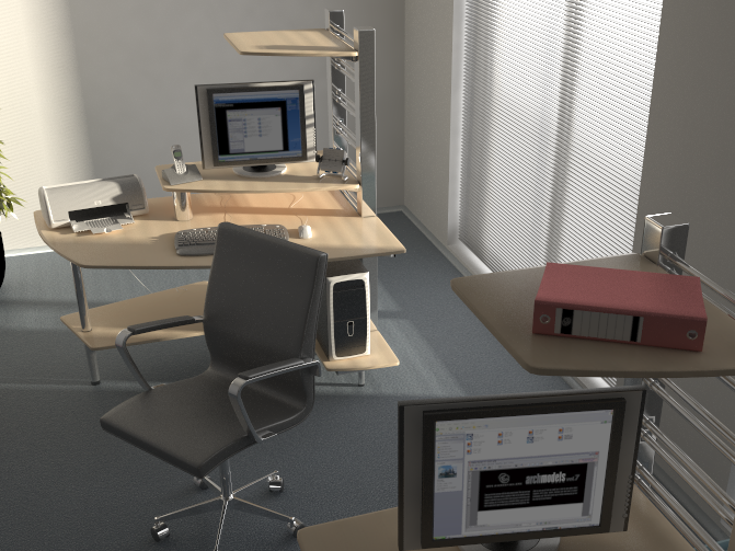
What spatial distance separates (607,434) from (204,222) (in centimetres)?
278

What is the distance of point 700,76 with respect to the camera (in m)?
3.30

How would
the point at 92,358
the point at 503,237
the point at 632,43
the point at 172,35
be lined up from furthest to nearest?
the point at 172,35 → the point at 503,237 → the point at 92,358 → the point at 632,43

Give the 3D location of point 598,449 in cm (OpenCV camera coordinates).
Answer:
(49, 37, 201)

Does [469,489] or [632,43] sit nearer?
[469,489]

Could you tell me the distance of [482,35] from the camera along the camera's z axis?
5.18 metres

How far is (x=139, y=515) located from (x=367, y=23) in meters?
3.51

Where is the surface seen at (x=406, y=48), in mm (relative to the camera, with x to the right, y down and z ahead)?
(251, -1413, 6163)

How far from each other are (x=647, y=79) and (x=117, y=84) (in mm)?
3268

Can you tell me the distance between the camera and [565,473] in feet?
6.66

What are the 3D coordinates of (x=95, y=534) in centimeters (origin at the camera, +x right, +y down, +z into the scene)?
(-100, 95, 361)

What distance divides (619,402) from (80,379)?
3.26 metres

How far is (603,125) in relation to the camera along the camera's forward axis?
4079 millimetres

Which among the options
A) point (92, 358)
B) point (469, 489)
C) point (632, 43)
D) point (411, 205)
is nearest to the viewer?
point (469, 489)

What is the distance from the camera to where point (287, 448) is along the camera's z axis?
4.08 meters

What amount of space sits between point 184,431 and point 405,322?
206 cm

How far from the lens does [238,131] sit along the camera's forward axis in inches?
174

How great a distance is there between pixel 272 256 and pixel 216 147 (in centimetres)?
119

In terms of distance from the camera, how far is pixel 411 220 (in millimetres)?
6436

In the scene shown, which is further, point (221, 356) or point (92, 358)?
point (92, 358)

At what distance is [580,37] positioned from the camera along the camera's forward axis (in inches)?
165

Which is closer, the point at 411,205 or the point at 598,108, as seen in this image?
the point at 598,108

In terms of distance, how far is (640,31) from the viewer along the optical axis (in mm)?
3733
